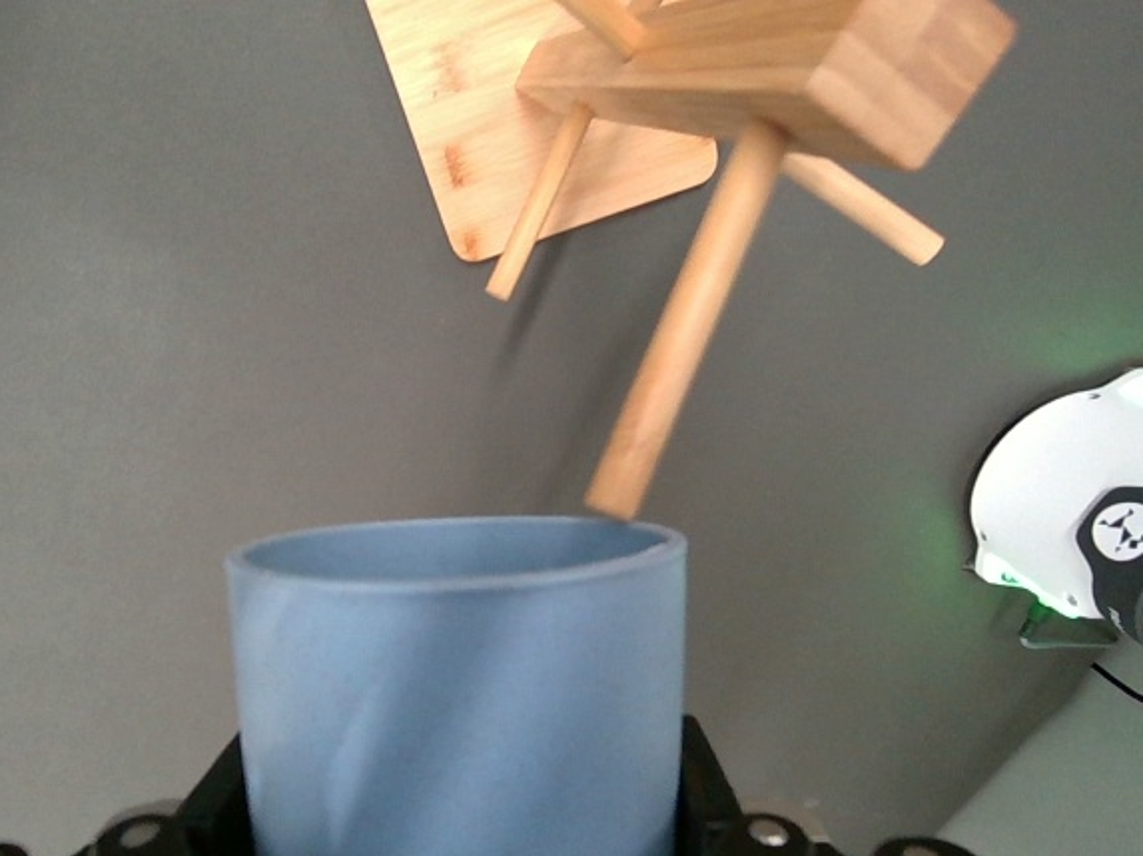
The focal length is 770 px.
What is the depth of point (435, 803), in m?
0.10
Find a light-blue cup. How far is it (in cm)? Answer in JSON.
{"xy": [461, 683], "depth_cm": 9.7}
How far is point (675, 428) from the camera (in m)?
0.52
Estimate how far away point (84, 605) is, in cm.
52.5
